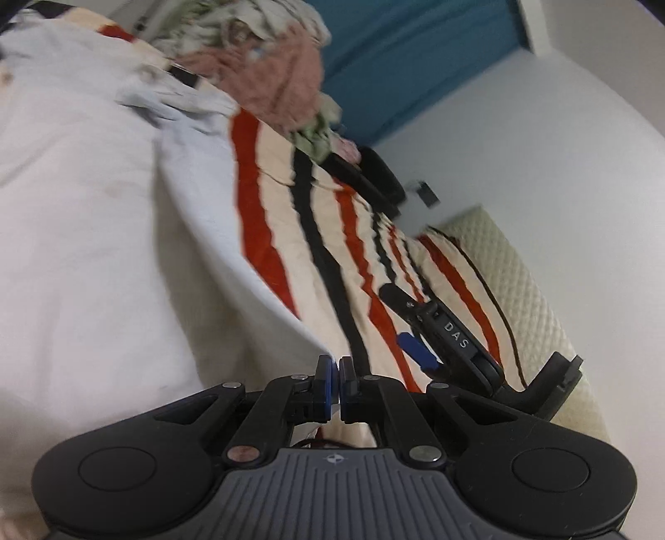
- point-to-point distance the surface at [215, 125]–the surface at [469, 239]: 141.1 centimetres.
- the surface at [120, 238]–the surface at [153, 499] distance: 26.2 centimetres.
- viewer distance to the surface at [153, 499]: 4.0 centimetres.
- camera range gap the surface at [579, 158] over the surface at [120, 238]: 103.9 centimetres.
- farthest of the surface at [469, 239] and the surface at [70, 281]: The surface at [469, 239].
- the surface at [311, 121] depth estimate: 138.6 centimetres.
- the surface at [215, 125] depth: 49.9 centimetres.
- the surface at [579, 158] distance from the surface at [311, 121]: 155.5 centimetres.
